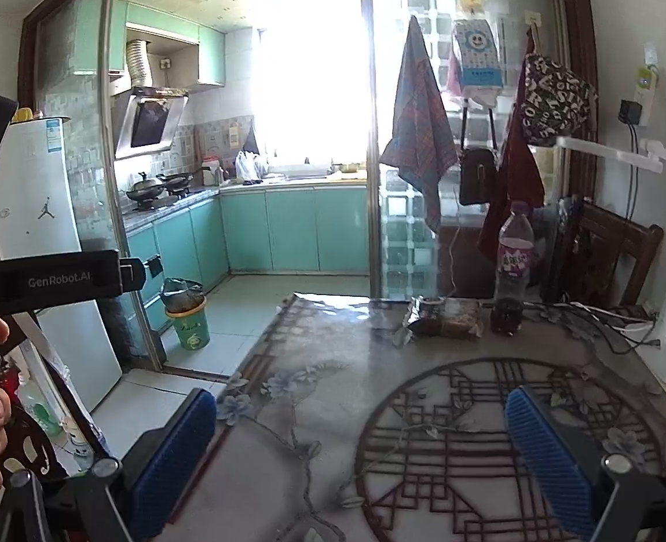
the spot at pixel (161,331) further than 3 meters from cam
no
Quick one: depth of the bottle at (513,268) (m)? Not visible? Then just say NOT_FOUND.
0.56 meters
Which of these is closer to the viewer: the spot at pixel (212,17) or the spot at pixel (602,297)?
the spot at pixel (602,297)
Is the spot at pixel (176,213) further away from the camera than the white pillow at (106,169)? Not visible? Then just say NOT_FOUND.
NOT_FOUND
